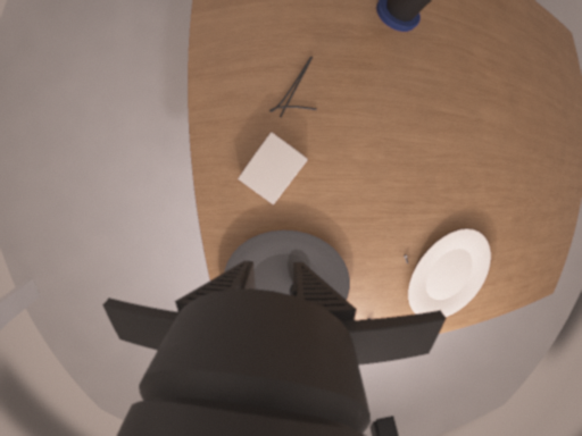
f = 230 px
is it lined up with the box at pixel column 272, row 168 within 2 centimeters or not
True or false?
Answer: False.
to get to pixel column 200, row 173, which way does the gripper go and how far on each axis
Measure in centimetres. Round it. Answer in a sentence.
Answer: You'd move 17 centimeters left, 1 centimeter up and 32 centimeters forward.
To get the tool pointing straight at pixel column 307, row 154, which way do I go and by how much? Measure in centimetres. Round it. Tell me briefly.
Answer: 3 centimeters right and 4 centimeters up, then it's aligned.
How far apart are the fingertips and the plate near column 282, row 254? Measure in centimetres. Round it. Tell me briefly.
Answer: Around 35 centimeters to the plate near column 282, row 254.
